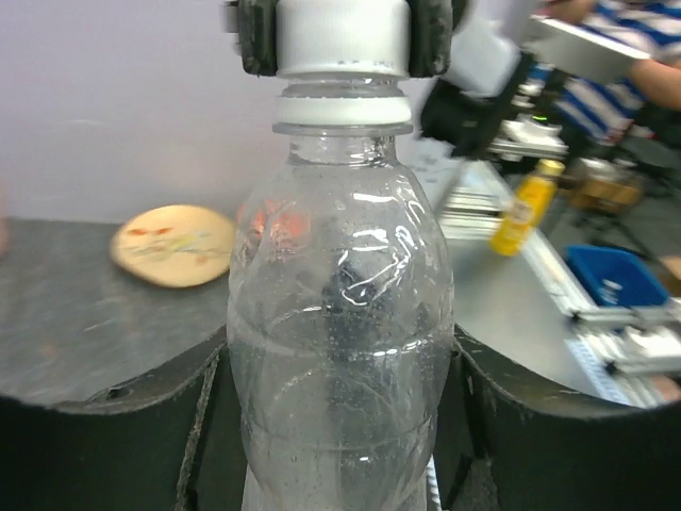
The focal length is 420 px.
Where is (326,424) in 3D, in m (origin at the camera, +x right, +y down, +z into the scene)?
(-0.004, 0.035, 0.088)

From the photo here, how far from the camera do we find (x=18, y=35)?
1.880 ft

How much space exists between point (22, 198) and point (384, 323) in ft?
2.88

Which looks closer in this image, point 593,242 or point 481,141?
point 481,141

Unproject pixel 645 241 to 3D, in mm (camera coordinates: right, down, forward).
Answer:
(1954, -103, 2699)

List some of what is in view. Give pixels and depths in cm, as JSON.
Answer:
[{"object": "bottle", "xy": [341, 319], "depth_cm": 8.4}, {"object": "cap", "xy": [341, 37], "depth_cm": 7.6}]

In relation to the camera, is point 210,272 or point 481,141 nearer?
point 481,141

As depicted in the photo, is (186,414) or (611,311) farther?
(611,311)

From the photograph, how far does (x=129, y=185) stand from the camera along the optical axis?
0.75 m

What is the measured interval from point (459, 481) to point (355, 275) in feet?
0.16

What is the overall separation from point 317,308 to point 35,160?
32.08 inches

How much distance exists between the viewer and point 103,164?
71.9cm

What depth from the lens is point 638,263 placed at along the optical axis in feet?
5.43

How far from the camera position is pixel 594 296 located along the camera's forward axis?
1.56 metres

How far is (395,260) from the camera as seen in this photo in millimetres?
85

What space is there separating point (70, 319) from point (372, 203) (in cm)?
64.6

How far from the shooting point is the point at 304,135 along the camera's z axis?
88 millimetres

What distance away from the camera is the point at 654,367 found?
0.74 m
